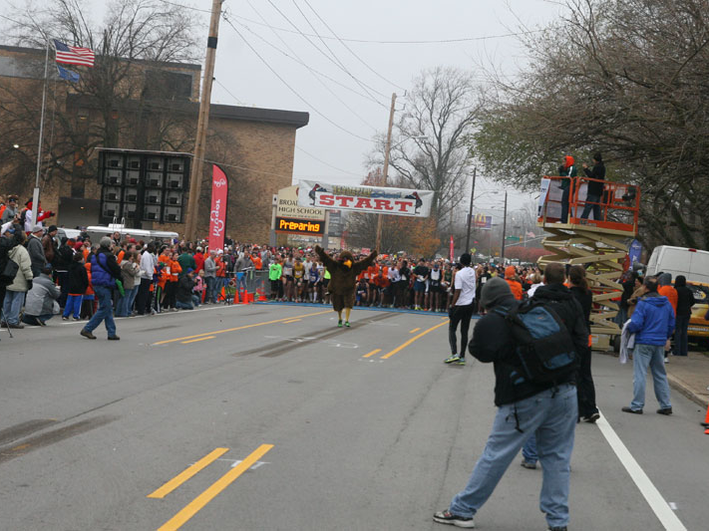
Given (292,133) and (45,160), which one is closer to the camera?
(45,160)

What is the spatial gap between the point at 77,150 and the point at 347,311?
108ft

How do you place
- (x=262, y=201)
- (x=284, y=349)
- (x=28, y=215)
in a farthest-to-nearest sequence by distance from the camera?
(x=262, y=201)
(x=28, y=215)
(x=284, y=349)

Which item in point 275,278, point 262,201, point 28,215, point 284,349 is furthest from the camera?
point 262,201

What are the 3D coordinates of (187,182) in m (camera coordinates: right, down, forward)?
(-6.33, -3.14, 30.28)

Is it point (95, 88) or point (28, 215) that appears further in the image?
point (95, 88)

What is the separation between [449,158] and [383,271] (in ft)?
119

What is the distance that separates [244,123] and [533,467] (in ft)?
200

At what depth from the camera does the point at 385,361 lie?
1452 centimetres

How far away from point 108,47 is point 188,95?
13.4 m

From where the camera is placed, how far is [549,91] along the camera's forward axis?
19345 millimetres

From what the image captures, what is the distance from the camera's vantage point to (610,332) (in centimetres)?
1925

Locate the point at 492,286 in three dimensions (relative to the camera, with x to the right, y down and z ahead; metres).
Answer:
(0.99, 0.15, 5.76)

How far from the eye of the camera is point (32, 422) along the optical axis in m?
7.76

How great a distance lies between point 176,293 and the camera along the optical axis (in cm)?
2440

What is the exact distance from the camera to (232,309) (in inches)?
1039

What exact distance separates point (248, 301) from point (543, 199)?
583 inches

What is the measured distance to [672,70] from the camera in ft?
51.5

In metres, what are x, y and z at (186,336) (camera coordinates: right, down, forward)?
(-3.46, 1.46, 16.47)

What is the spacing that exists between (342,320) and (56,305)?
852cm

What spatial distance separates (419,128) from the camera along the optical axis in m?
65.7

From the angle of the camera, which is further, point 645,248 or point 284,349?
point 645,248

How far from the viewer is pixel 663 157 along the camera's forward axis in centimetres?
1709
